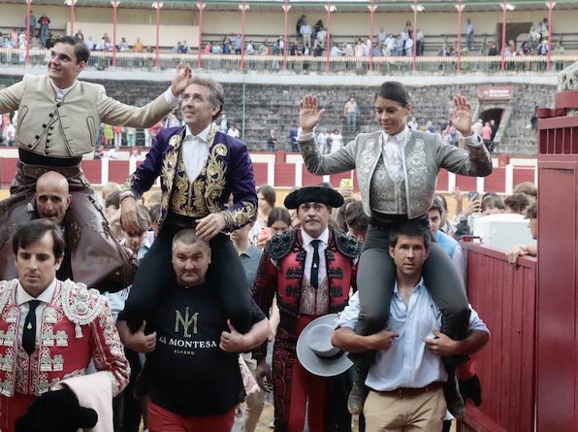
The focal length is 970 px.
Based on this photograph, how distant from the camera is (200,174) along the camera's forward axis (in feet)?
14.6

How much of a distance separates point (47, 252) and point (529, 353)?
3.13 m

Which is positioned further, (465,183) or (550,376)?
(465,183)

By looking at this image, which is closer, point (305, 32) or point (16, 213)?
point (16, 213)

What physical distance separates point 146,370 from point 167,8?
36719mm

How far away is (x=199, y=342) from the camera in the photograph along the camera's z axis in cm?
434

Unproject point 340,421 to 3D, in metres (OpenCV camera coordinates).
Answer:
(0.29, 1.22, 5.96)

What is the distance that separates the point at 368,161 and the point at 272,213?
2.61 m

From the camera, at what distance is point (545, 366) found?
4.61 metres

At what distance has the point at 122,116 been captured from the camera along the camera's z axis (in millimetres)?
4837

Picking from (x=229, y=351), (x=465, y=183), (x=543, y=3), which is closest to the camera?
(x=229, y=351)

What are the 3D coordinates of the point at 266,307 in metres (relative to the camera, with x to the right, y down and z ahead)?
(-0.13, 0.49, 5.28)

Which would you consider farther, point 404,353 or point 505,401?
point 505,401

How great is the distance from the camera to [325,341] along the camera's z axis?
4872 mm

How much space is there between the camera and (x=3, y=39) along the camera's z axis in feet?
119

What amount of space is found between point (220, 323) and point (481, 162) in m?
1.41

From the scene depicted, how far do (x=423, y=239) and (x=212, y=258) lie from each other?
0.95m

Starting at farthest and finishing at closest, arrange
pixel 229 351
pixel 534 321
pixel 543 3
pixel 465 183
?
pixel 543 3
pixel 465 183
pixel 534 321
pixel 229 351

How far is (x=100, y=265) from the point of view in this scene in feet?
15.2

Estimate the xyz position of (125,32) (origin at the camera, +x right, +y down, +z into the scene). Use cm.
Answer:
(-682, -768, 3970)

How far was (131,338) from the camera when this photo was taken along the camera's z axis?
4.32m

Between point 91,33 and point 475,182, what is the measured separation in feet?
73.0

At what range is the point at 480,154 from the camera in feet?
15.1
